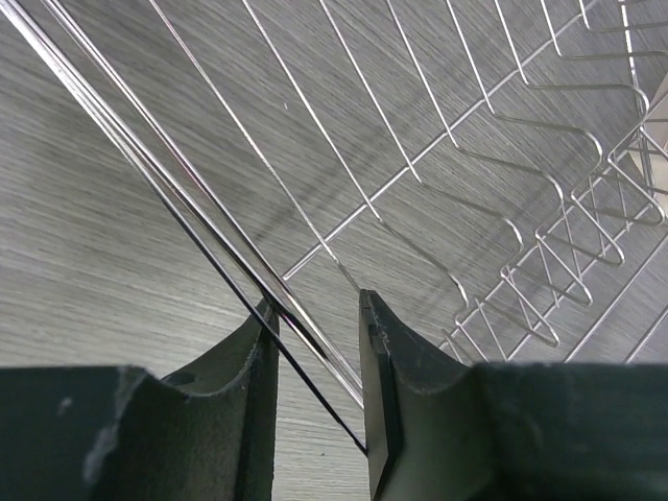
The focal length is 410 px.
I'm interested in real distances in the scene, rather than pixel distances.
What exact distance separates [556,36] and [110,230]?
12.02 inches

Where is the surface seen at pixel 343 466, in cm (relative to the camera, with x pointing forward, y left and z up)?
(26.7, -0.6, -14.0)

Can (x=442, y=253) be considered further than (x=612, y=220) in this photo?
No

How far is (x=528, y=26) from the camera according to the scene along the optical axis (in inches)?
10.44

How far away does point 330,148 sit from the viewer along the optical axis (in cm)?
21.4

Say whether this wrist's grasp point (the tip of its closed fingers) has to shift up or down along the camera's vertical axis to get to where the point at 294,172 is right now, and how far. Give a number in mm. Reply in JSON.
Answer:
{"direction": "up", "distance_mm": 59}

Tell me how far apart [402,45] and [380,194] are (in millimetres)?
82

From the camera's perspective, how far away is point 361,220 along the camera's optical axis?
0.233 meters

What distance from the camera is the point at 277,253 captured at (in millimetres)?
215

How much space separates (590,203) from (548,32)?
145 millimetres

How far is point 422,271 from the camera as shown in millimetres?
263

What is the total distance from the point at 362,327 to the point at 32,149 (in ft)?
0.463

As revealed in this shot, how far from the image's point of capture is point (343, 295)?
0.783ft

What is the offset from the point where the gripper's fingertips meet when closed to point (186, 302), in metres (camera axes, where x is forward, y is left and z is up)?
(0.045, 0.067, -0.005)

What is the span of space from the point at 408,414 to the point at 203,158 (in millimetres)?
162

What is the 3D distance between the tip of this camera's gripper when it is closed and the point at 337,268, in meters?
0.085

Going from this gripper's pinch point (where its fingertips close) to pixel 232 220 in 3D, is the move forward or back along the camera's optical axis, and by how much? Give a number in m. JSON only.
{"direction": "forward", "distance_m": 0.048}

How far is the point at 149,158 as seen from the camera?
0.539 feet

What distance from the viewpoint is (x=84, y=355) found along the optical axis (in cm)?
17.7

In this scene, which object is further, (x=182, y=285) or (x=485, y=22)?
(x=485, y=22)

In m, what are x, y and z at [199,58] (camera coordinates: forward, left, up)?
(0.176, 0.058, 0.084)

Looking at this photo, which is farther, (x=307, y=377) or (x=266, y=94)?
(x=307, y=377)

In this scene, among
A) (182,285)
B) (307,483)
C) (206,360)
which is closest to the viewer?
(206,360)

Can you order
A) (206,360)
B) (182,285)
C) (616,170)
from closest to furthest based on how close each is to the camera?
1. (206,360)
2. (182,285)
3. (616,170)

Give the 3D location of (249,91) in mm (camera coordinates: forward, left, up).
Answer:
(189, 39, 75)

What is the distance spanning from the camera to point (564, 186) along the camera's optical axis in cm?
31.9

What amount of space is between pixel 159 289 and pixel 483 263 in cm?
21.4
